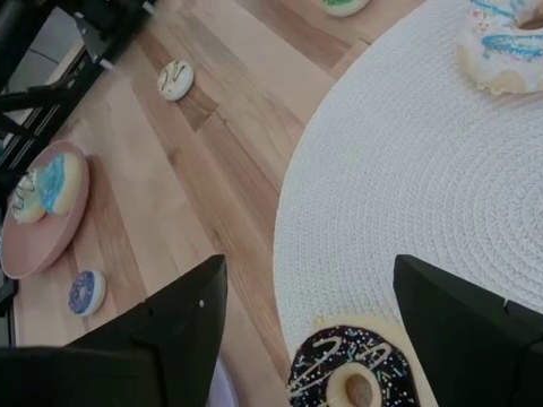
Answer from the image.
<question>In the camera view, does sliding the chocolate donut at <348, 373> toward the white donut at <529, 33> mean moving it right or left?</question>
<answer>right</answer>
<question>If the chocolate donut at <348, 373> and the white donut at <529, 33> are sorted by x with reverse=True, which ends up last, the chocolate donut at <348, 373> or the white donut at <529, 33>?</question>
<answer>the chocolate donut</answer>
